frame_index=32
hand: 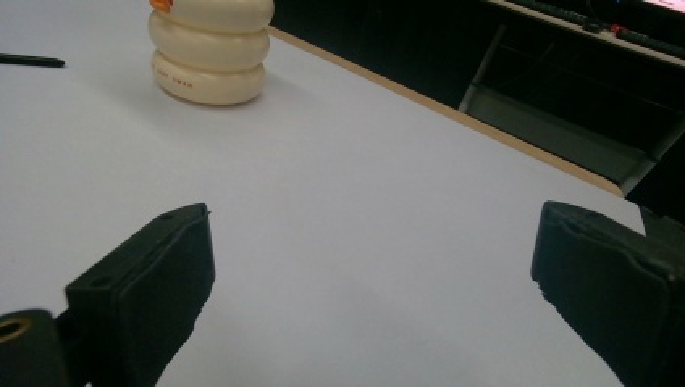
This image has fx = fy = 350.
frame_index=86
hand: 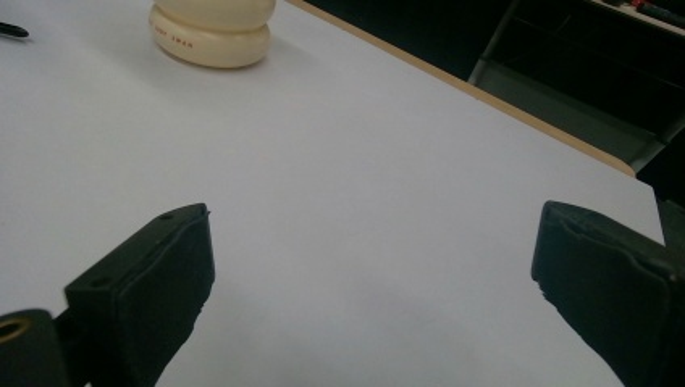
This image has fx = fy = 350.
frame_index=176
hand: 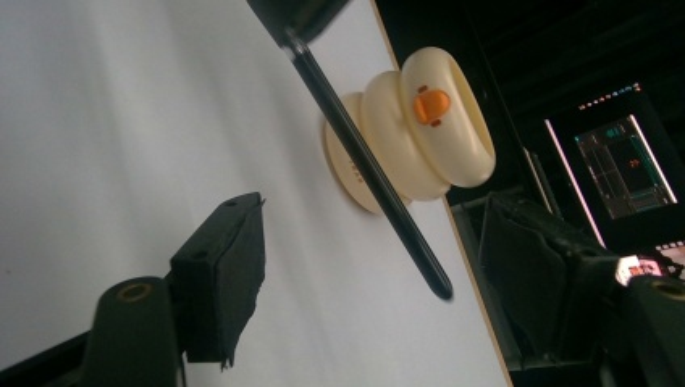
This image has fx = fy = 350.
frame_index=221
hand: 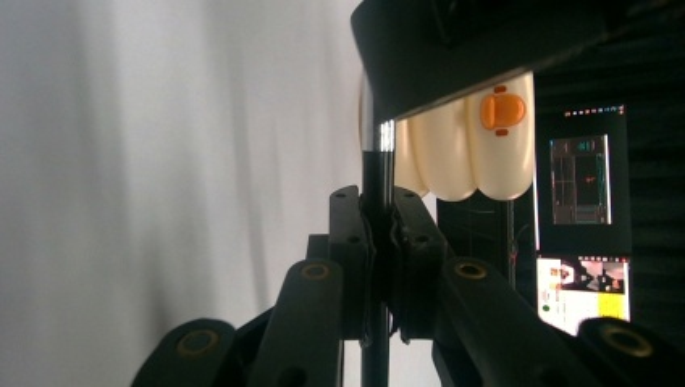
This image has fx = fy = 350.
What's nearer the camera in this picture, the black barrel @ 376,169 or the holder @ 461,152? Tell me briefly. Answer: The black barrel is nearer.
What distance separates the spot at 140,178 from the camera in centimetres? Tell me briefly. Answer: Estimated at 9.3 centimetres.
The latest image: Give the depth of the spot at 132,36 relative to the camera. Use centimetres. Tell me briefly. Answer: About 9.0 centimetres from the camera.
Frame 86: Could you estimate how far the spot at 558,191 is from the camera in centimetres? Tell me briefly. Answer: The camera is 30.8 centimetres from the spot at 558,191.
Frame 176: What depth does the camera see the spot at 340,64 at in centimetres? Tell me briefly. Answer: The spot at 340,64 sits about 34.1 centimetres away.
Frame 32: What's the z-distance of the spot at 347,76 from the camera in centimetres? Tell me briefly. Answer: Depth: 47.8 centimetres.
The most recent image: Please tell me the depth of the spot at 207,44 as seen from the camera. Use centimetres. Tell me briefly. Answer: Somewhere near 11.3 centimetres.
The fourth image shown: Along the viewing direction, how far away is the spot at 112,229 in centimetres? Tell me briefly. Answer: Roughly 8.6 centimetres.
